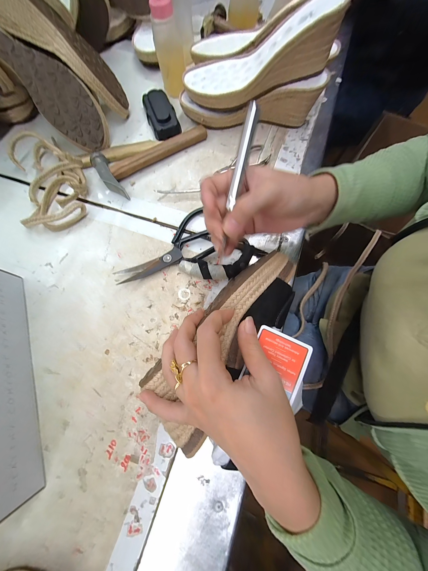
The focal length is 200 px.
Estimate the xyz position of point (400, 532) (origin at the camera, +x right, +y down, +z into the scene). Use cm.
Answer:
(15.9, 20.9, 16.8)

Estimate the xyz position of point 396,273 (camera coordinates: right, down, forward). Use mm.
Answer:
(178, -12, 193)

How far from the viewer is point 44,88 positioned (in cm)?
30.5

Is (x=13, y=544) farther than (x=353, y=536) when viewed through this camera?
Yes

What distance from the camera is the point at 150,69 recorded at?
0.421m

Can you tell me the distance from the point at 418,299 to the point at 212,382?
0.195 m

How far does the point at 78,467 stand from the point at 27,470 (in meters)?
0.045

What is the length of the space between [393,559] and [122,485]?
23.9 centimetres

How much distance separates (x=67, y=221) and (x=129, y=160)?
0.143 m

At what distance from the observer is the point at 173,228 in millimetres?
313

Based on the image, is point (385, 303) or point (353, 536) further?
point (385, 303)

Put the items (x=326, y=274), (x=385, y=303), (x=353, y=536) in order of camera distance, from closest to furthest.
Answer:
(x=353, y=536), (x=385, y=303), (x=326, y=274)

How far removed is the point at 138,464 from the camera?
0.709 ft

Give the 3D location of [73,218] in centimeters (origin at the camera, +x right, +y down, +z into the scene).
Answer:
(-22.0, -10.5, 31.0)

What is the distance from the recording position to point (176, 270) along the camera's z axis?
0.290 meters

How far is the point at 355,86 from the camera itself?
598 mm

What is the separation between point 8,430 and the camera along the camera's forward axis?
0.651 feet

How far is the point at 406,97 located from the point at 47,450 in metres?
1.185

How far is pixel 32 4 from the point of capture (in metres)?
0.289

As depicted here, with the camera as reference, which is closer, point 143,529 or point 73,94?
point 143,529

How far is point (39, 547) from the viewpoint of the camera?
19.9cm

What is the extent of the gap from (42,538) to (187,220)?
39.7 centimetres

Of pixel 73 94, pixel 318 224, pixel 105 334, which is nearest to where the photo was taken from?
pixel 318 224
